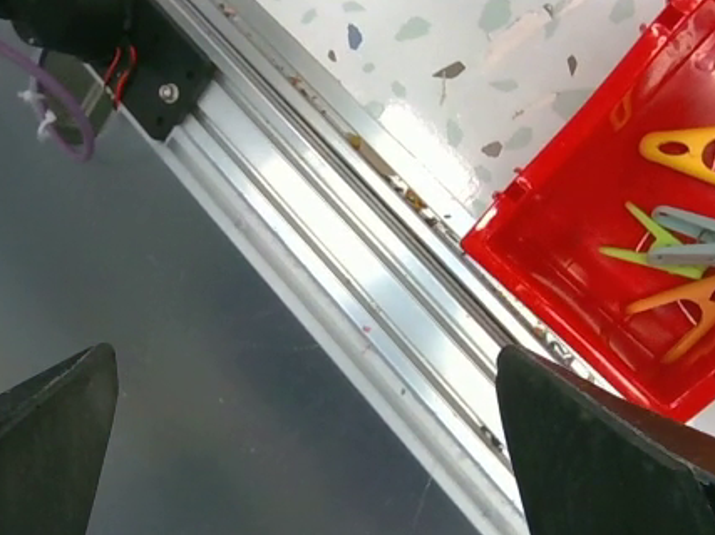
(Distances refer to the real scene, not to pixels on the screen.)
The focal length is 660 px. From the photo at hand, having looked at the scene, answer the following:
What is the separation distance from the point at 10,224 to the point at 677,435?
0.568 m

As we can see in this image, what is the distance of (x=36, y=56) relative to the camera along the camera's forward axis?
0.512 meters

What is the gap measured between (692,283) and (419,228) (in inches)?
5.75

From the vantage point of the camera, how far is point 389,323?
40.7cm

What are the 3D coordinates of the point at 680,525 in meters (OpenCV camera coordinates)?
(0.037, 0.030, 0.078)

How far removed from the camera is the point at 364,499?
1.384 ft

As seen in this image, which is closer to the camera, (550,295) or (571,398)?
(571,398)

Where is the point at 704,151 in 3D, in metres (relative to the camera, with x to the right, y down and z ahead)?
(0.162, -0.054, 0.319)

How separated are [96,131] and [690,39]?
39.5cm

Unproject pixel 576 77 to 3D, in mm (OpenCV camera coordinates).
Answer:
(114, -99, 352)

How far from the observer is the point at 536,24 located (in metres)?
0.358

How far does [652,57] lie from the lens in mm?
267

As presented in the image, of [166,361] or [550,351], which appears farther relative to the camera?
[166,361]

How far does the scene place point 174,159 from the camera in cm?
46.3

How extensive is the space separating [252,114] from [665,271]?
0.265m

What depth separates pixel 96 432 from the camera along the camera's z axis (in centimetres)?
13.1

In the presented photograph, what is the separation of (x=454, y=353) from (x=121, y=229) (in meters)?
0.268

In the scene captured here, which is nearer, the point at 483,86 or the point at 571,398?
the point at 571,398

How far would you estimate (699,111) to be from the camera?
0.325 m

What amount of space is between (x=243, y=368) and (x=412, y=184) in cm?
17.4

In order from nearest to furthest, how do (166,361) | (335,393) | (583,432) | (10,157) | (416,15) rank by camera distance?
(583,432) < (416,15) < (335,393) < (166,361) < (10,157)

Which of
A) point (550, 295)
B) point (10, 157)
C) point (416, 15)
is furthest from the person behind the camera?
point (10, 157)

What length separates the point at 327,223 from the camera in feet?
1.375
